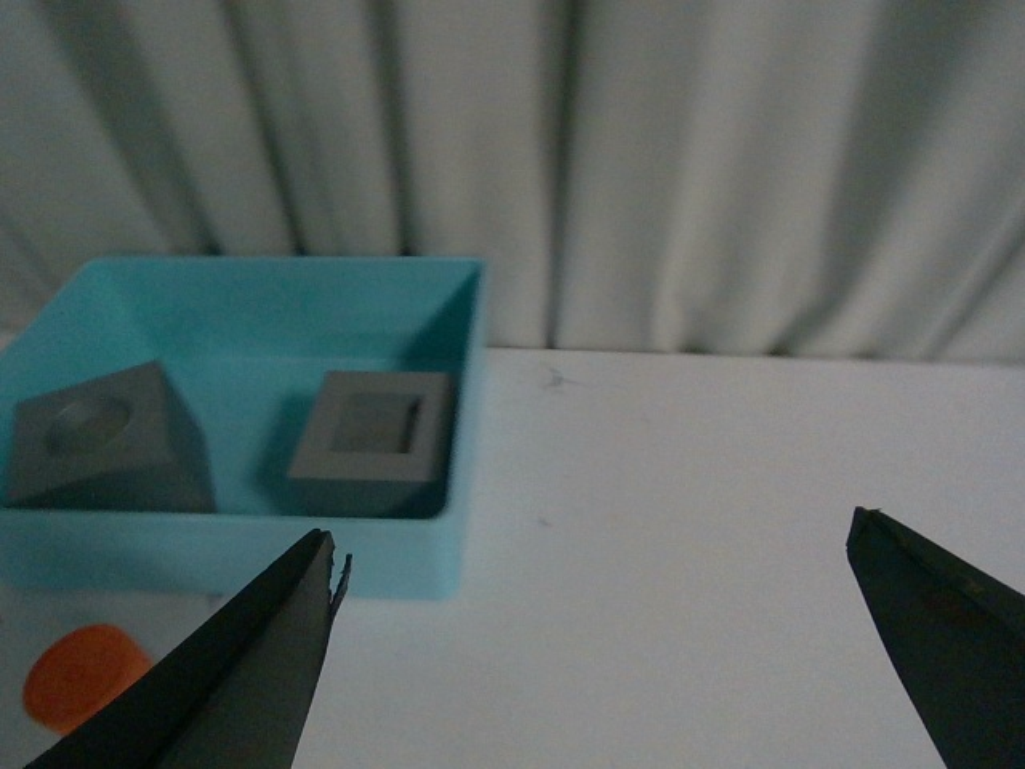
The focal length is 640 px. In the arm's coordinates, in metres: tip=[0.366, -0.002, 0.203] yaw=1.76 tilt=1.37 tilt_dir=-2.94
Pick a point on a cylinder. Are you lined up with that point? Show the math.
Cylinder: pixel (85, 675)
Spot straight below the gripper: below the image
Error right in the image ≈ -0.216 m
Error up in the image ≈ 0.070 m
Image right, in the arm's axes = (cos(yaw), sin(yaw)) = (cos(1.76), sin(1.76)) = (-0.188, 0.982)
Image up, in the arm's axes = (-sin(yaw), cos(yaw)) = (-0.982, -0.188)
Move = error right * image right + error up * image up = -0.216 * (-0.188, 0.982) + 0.070 * (-0.982, -0.188) = (-0.028, -0.225) m
Target = tip + move = (0.366, -0.002) + (-0.028, -0.225) = (0.338, -0.227) m
Distance to move = sqrt((-0.028)^2 + (-0.225)^2) = 0.227 m
Lined up (within 0.02 m)? 0.227 >= 0.02, so no
